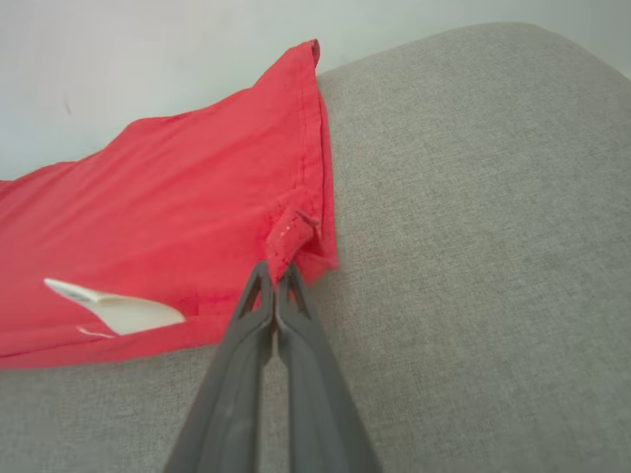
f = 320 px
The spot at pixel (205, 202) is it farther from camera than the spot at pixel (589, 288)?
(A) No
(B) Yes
B

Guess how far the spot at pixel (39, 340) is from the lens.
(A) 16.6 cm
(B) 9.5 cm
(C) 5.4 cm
A

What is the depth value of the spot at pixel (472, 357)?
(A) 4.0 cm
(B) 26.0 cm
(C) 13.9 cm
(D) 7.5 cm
C

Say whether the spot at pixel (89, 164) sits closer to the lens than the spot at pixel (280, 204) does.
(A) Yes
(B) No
B

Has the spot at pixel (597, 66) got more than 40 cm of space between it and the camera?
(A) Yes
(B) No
B

